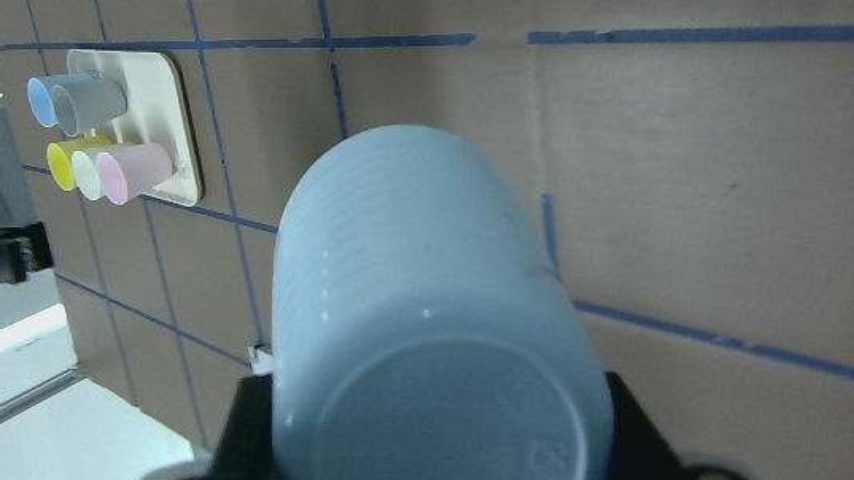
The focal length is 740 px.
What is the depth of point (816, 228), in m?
0.50
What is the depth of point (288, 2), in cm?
79.0
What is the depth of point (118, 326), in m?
1.39
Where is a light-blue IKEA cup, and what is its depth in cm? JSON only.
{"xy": [442, 398], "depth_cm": 11.6}
